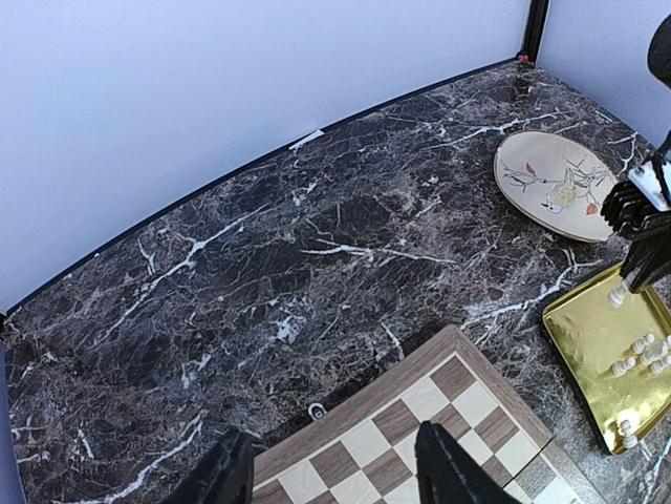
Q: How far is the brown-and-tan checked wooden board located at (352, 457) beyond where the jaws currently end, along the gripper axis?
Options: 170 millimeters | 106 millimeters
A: 106 millimeters
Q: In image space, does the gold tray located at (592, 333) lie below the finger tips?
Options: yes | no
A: no
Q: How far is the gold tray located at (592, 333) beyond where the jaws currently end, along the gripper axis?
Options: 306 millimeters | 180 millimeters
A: 180 millimeters
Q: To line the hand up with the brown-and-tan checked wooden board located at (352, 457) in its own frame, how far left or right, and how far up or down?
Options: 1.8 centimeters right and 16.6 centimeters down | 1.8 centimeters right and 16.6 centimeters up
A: 1.8 centimeters right and 16.6 centimeters down
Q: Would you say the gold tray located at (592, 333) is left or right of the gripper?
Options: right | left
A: right
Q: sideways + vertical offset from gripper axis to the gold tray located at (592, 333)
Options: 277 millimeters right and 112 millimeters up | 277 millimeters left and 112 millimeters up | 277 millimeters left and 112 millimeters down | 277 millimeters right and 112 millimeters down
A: 277 millimeters right and 112 millimeters down
